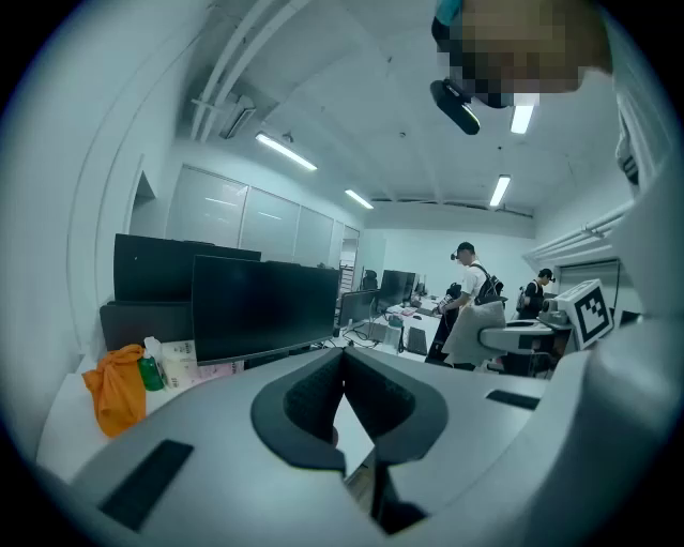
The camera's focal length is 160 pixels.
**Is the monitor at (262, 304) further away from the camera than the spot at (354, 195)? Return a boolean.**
false

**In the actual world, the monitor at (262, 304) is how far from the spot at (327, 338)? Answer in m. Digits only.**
0.35

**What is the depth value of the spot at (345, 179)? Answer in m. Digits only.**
4.21

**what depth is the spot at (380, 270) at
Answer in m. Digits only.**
5.06

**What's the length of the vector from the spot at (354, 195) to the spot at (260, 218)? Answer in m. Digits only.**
2.15

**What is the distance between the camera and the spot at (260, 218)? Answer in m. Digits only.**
2.76

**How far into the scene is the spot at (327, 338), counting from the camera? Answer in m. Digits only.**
0.70

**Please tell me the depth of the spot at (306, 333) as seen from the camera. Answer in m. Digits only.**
0.62

